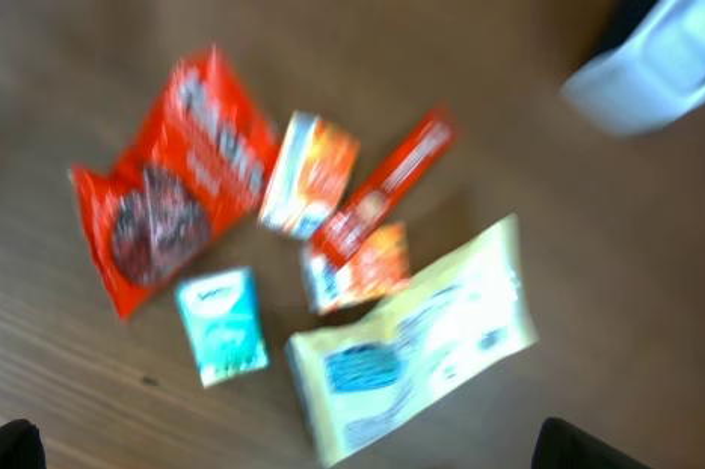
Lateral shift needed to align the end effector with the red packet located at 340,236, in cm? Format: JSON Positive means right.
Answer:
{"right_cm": 3.7}
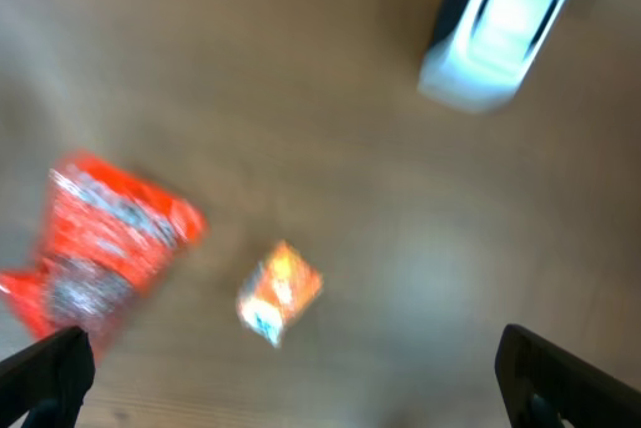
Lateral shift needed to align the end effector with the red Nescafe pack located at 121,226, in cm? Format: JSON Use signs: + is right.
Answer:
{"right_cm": -12.9}
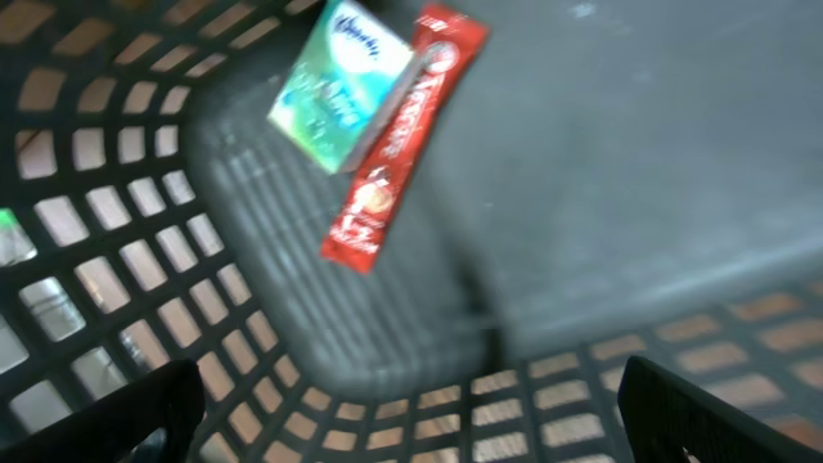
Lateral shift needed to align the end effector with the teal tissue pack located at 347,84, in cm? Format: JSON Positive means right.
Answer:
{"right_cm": -3.1}
